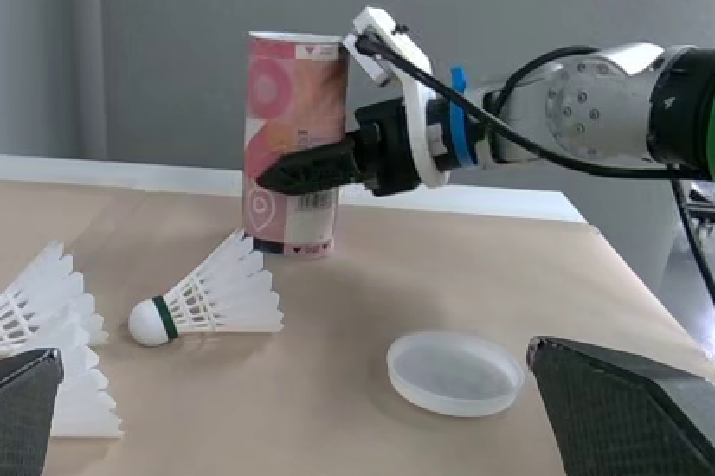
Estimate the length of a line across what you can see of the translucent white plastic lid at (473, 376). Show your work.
Physical size ≈ 6.9 cm
Edges: (389, 363), (522, 385)
Apparent size = √((522 − 389)² + (385 − 363)²) = 135 px
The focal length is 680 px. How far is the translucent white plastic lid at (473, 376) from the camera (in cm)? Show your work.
Distance from the camera = focal length × physical size ÷ apparent size = 680 × 6.9 ÷ 135 = 34.8 cm
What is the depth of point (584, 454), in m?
0.088
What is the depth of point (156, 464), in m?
0.296
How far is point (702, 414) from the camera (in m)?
0.069
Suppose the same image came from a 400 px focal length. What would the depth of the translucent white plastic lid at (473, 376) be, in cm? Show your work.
Distance from the camera = focal length × physical size ÷ apparent size = 400 × 6.9 ÷ 135 = 20.4 cm
